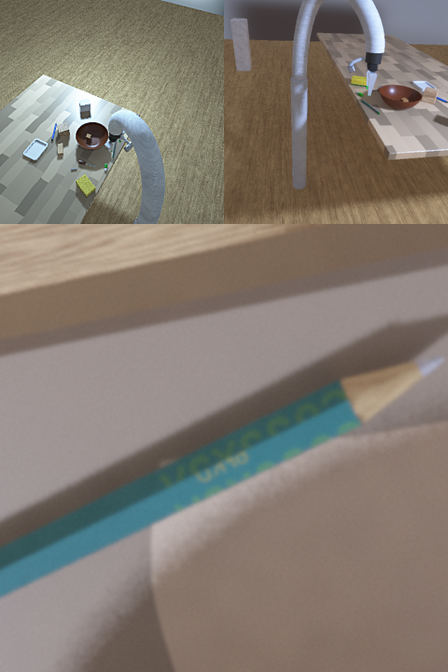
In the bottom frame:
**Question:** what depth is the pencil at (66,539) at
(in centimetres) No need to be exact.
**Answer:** 17

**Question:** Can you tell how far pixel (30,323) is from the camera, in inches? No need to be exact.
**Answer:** 7

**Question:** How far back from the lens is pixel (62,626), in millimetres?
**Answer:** 184

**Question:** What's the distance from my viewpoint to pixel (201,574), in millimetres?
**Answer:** 181

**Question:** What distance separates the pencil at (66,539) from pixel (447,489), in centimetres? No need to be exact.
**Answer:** 6

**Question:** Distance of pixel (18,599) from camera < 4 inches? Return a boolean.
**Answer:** false

